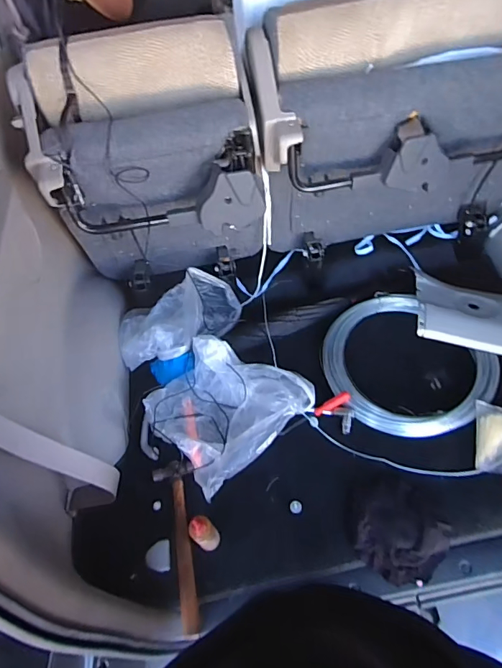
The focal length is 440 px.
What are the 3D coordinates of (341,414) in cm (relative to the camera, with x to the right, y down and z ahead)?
(22.1, 19.6, 107.3)

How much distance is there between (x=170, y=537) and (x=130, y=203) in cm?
75.7

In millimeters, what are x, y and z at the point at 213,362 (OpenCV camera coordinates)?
(-92, 69, 1078)

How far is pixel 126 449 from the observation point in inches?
42.60

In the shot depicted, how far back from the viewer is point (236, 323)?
1265 mm

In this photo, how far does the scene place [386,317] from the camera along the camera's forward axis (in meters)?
1.223

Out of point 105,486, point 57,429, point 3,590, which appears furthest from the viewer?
point 57,429

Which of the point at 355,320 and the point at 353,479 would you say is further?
the point at 355,320

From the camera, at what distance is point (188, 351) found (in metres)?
1.120

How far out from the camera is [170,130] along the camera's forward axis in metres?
0.890

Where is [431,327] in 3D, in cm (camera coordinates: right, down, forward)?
(45.5, -1.5, 111.8)

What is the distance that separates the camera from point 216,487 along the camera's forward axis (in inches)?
37.58

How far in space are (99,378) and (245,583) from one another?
55.8 cm

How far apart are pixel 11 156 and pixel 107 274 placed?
1.347 feet

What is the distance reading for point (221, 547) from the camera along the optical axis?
0.943m

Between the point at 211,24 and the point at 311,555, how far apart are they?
3.589 ft

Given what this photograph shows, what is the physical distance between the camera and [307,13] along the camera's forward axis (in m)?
0.877

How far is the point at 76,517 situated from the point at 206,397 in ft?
1.309

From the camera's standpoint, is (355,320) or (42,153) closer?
(42,153)

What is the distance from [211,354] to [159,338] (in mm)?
155

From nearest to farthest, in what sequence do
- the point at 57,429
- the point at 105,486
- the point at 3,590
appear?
the point at 3,590 < the point at 105,486 < the point at 57,429

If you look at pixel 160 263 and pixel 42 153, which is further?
pixel 160 263

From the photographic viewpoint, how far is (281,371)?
107.5 cm
